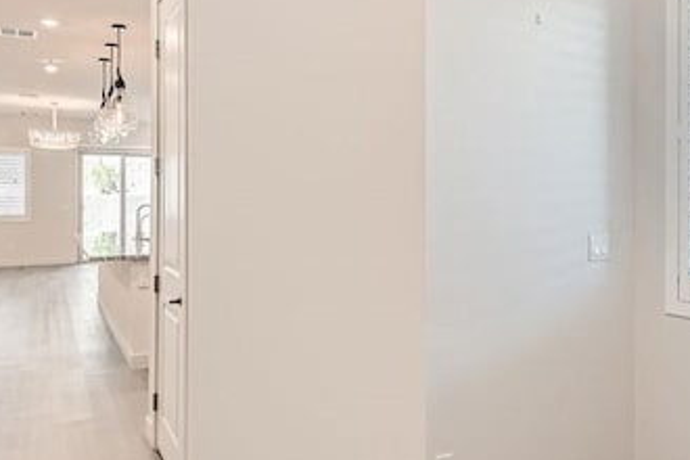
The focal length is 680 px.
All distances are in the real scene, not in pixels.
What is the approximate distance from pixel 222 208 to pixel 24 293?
25.2 feet

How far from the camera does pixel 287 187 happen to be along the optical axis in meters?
2.61

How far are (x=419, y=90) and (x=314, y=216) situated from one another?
1.99 feet

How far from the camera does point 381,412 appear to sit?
8.23ft

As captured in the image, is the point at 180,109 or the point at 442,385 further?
the point at 180,109

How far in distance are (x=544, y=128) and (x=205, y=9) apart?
1432 millimetres

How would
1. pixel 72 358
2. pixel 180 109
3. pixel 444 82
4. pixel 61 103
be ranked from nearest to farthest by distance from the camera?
pixel 444 82 → pixel 180 109 → pixel 72 358 → pixel 61 103

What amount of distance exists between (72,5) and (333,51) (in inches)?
152

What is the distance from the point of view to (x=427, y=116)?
2388 mm

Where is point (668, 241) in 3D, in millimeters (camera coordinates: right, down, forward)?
(1312, 44, 2763)

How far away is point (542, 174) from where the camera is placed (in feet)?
8.79

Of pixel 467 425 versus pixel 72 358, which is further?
pixel 72 358

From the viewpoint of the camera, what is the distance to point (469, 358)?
2.53 m

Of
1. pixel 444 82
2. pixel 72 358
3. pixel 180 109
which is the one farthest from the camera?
pixel 72 358

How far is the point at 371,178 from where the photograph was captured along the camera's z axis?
97.5 inches

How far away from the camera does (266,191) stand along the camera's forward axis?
264 centimetres

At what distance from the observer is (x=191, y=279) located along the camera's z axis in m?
2.79

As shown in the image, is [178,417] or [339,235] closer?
[339,235]

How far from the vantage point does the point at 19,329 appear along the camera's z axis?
6.94m

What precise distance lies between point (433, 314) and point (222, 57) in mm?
1292

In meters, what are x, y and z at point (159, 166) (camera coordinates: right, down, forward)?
(-0.98, -0.34, 3.63)

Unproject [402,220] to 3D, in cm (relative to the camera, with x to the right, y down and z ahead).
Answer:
(21, -4, 243)

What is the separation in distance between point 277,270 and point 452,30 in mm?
1112
